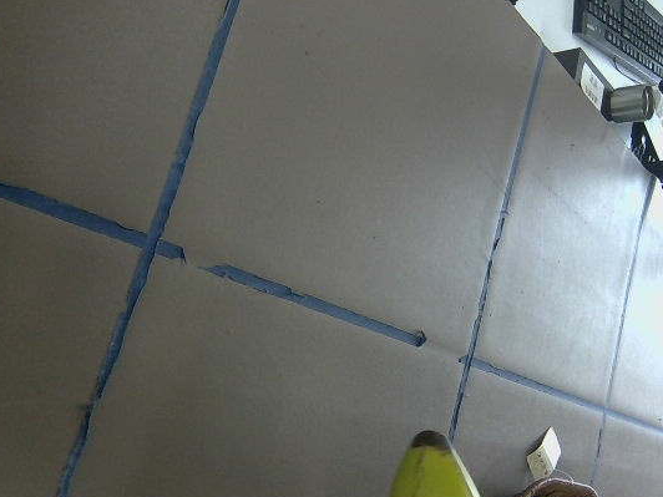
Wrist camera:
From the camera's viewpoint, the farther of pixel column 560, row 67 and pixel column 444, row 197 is pixel column 560, row 67.
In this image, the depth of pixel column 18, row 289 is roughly 33 cm.
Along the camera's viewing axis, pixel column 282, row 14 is 44 cm out.
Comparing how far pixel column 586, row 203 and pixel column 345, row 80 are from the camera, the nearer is pixel column 345, row 80.
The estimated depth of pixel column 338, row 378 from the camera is 50 cm.
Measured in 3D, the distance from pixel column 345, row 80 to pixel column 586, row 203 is 48 cm.
